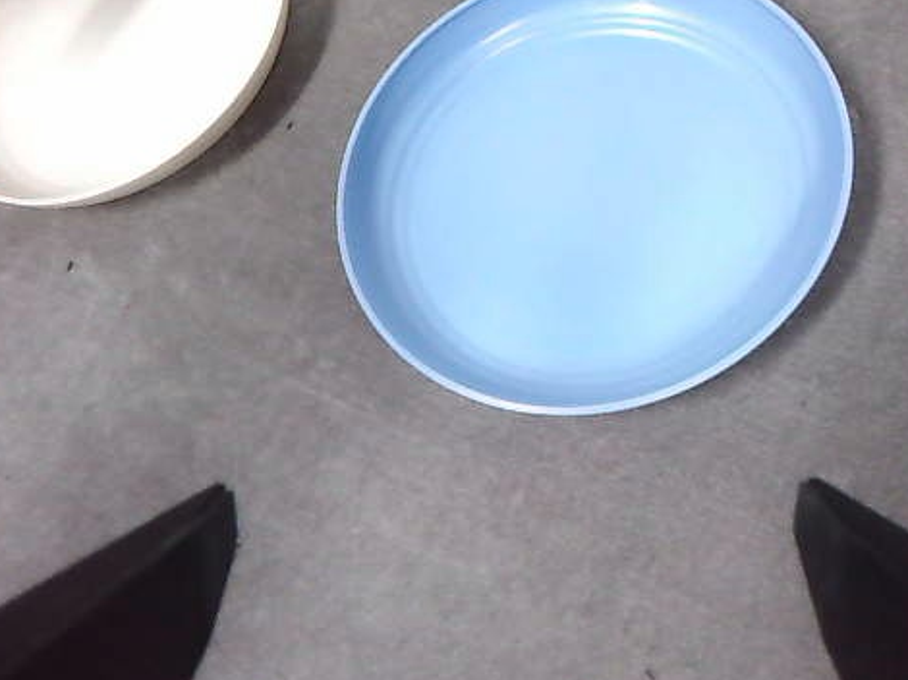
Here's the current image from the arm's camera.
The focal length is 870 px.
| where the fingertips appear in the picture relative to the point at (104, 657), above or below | Above. |
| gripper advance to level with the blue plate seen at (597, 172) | 24.7 centimetres. |
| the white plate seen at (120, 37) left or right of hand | Left. |
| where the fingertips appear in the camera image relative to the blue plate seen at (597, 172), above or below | Below. |
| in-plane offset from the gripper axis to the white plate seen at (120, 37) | Left 20.1 centimetres, up 3.6 centimetres. |
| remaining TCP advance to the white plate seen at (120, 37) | 36.1 centimetres. |
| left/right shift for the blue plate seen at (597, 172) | Right 3.3 centimetres. |
